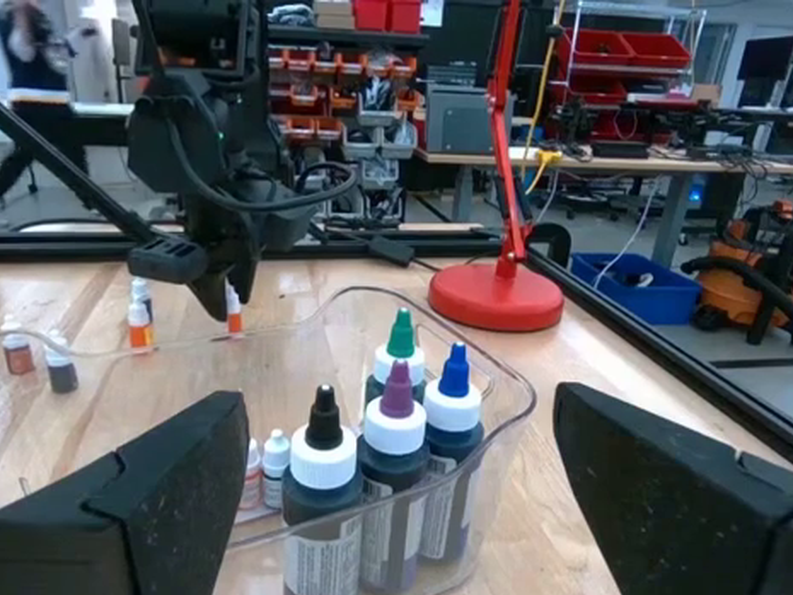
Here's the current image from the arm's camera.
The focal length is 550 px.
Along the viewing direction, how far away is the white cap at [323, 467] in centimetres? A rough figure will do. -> 22 centimeters
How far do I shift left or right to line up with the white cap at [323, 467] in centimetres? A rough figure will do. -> left: 2 centimeters
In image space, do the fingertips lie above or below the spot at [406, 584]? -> above
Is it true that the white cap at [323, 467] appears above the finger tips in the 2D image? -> no
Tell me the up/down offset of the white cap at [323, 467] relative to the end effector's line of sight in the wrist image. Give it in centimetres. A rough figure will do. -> down: 8 centimeters
